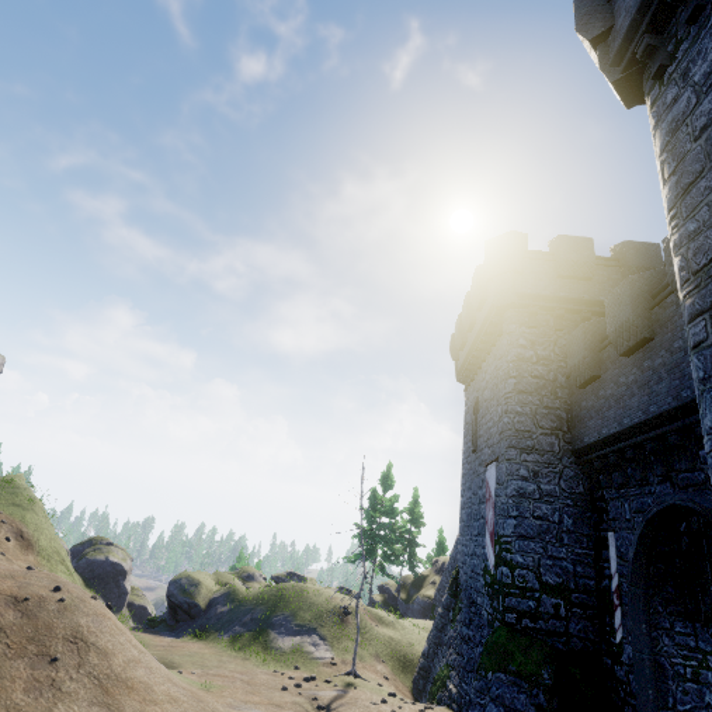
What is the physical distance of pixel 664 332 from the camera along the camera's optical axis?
439 inches

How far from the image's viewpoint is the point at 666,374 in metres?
11.0

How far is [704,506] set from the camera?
32.0 feet

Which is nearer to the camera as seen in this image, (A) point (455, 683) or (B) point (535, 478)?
(B) point (535, 478)

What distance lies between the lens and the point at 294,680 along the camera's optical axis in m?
18.9

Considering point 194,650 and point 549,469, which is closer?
point 549,469

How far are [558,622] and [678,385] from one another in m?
8.52

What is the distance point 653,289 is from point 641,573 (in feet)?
24.3

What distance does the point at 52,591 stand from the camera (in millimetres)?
14035

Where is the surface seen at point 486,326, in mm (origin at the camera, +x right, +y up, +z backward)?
(5887, 1427, -20284)

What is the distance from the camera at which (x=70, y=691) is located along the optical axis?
11.1 meters

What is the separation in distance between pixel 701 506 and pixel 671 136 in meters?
7.53

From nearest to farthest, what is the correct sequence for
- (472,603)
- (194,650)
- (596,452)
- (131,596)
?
(596,452) < (472,603) < (194,650) < (131,596)

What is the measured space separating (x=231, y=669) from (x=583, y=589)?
47.7ft

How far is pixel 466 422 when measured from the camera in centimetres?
2533

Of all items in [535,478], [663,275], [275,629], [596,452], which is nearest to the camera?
[663,275]

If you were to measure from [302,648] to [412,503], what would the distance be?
28619mm

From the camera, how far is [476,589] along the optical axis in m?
18.9

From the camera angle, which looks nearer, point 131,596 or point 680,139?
point 680,139

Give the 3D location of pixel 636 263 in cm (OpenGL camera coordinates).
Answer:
(1105, 373, -1761)

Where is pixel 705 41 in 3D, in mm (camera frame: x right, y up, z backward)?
(5477, 4949, -6774)

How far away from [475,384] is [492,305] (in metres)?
6.05

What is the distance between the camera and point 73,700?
10871 millimetres
